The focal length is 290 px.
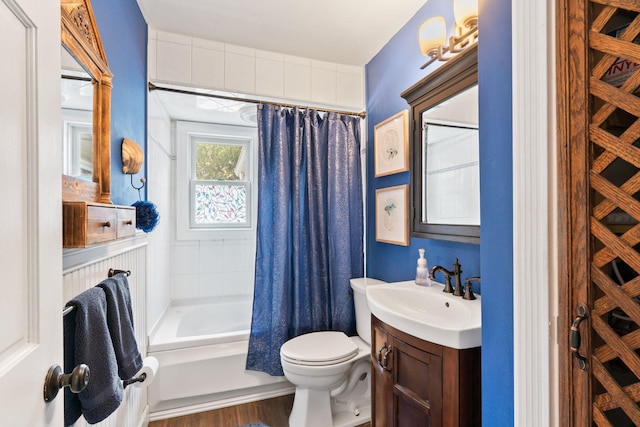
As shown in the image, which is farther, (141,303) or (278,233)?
(278,233)

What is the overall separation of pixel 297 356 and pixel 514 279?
128cm

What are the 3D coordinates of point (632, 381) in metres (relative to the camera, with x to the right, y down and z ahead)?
(0.71, 0.38, 0.67)

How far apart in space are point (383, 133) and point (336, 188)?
50cm

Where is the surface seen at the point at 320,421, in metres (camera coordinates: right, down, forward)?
(0.00, 1.22, 1.71)

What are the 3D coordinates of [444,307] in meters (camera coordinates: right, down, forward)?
(0.56, 0.43, 1.33)

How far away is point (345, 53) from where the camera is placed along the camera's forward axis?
7.06 ft

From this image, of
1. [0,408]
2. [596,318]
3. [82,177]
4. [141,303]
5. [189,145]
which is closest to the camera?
[0,408]

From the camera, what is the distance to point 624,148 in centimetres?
56

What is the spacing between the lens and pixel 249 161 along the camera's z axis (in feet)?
9.87

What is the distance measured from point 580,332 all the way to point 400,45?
6.03 feet

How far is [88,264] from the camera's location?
3.24ft

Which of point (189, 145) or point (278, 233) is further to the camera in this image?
point (189, 145)

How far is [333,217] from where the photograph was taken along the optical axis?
2141 millimetres

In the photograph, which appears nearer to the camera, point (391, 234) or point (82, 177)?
point (82, 177)

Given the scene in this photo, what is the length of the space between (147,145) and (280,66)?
107cm

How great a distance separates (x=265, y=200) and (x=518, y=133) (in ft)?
5.18

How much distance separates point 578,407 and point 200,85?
2269 mm

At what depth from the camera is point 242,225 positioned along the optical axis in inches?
118

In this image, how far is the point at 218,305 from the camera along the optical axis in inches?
111

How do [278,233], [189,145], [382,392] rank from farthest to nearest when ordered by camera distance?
[189,145], [278,233], [382,392]

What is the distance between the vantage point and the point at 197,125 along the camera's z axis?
2766 millimetres

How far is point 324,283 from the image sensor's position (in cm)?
213
